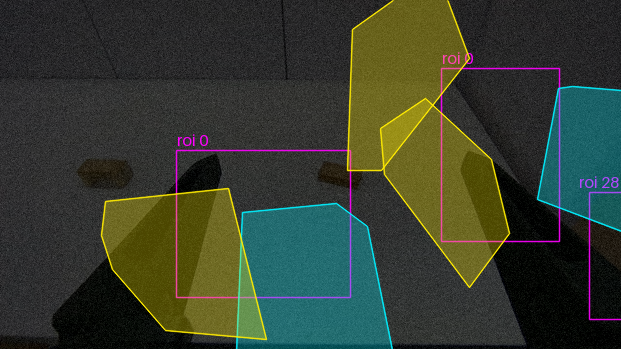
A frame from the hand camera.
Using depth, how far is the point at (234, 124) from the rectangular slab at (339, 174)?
23.6cm
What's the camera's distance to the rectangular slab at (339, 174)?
43.1cm
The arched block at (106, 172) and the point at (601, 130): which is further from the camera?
the arched block at (106, 172)
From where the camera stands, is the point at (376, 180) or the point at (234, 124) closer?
the point at (376, 180)
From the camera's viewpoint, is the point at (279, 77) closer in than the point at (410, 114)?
nope
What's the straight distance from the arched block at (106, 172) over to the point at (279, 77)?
40.7cm
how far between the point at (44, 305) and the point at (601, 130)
62.2cm
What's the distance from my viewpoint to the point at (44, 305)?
30.7cm
